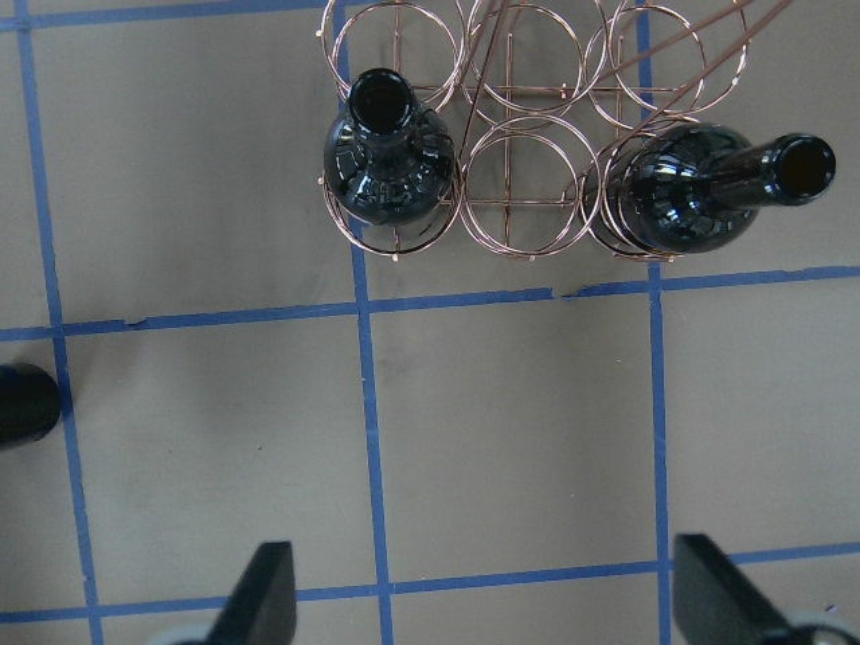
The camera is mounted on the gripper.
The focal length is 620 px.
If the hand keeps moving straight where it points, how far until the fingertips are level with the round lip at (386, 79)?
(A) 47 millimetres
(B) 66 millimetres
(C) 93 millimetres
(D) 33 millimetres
C

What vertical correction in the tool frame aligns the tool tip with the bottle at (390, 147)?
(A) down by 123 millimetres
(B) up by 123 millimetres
B

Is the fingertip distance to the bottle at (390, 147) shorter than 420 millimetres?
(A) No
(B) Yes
B

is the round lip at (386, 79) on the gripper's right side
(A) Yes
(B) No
B

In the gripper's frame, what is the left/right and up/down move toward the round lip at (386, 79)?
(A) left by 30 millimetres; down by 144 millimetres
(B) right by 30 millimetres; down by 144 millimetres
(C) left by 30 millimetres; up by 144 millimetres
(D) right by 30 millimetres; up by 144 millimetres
C

